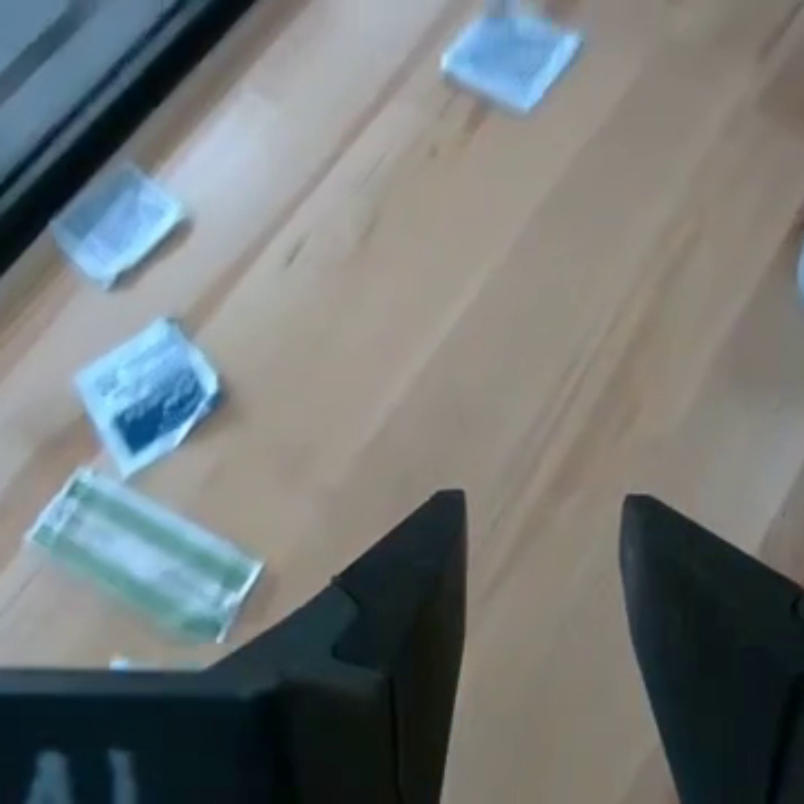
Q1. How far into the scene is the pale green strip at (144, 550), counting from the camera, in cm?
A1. 26.1 cm

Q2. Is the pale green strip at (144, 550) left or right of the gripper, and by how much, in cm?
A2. left: 13.6 cm

